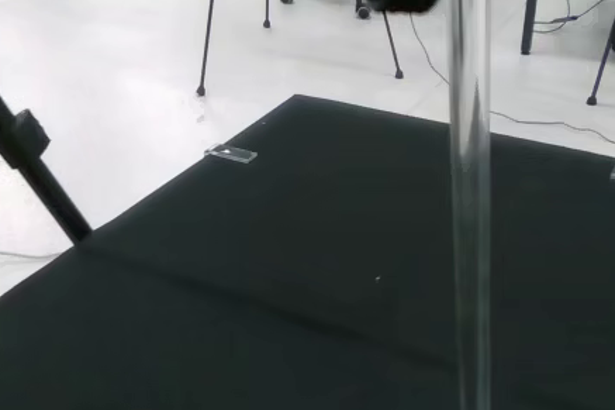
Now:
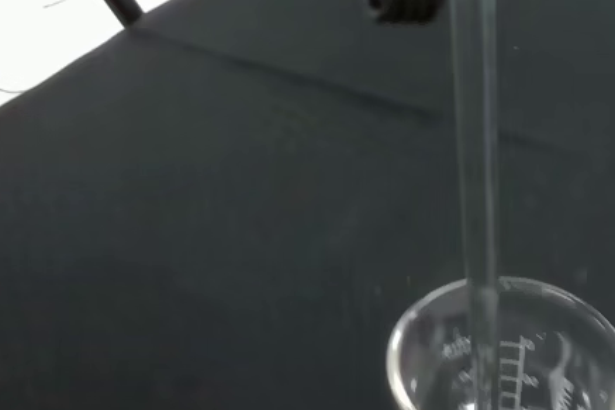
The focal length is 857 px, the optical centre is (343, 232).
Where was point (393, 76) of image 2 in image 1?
[323, 296]
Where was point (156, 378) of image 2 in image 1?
out of view
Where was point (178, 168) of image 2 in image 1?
[127, 390]
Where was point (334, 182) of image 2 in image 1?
[272, 403]
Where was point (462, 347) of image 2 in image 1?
out of view
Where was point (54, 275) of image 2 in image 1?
out of view
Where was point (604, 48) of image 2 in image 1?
[506, 272]
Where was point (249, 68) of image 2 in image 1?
[193, 287]
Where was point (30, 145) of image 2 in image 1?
out of view
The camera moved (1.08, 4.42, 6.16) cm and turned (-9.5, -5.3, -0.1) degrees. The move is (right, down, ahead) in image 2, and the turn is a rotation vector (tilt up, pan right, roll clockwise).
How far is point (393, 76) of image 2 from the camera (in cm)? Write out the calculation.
In image 1: (323, 296)
Lens distortion: small
Without the rotation = (323, 296) rotated by (9.5, 5.3, 0.1) degrees = (403, 153)
Shift in y = 153 - 76 = 77 px
Pixels from centre = 153 - 232 = -79 px
Depth = (focal length * move down - pixels from centre * move ahead) / shift = (857 * 4.42 - (-79) * 6.16) / 77 = (3787.94 - (-486.64)) / 77 = 4274.58 / 77 = 55.5 cm
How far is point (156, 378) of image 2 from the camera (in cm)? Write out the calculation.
In image 1: out of view, so can't triangulate
Estimated depth: about 37.5 cm
